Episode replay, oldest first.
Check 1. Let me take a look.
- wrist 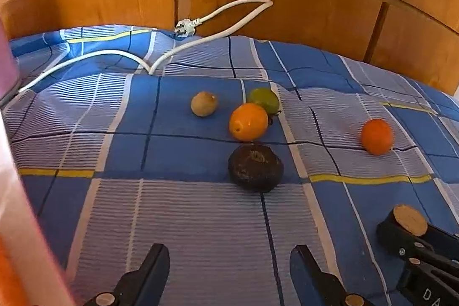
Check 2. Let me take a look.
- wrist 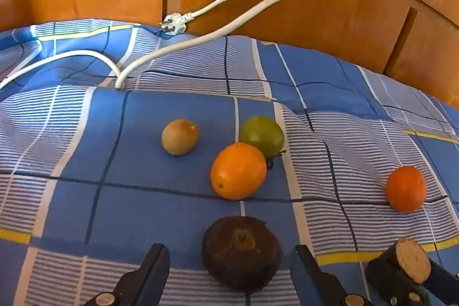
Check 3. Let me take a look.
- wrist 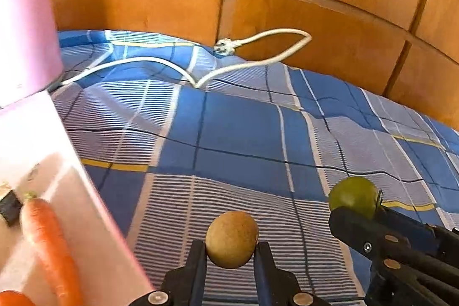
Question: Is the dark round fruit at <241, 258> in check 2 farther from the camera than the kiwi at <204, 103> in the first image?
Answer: no

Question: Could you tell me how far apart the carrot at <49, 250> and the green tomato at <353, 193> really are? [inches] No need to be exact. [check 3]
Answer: 7 inches

